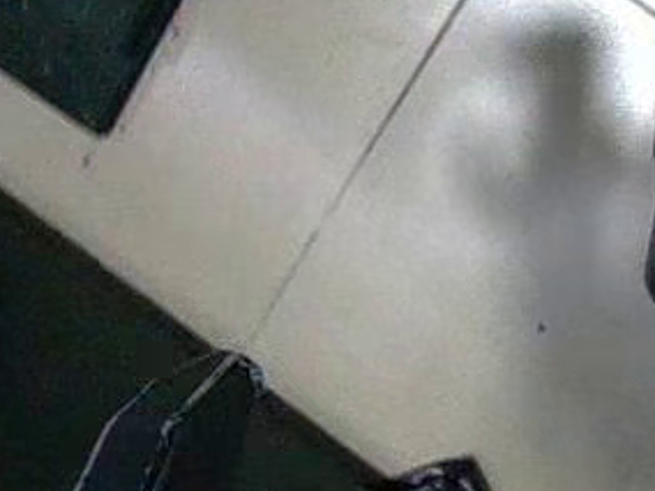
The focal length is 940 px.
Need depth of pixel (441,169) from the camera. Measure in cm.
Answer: 59.5 cm.
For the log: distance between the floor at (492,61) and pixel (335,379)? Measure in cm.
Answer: 23.6 cm.
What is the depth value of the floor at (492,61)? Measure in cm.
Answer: 57.2 cm.
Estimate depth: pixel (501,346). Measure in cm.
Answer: 60.7 cm.
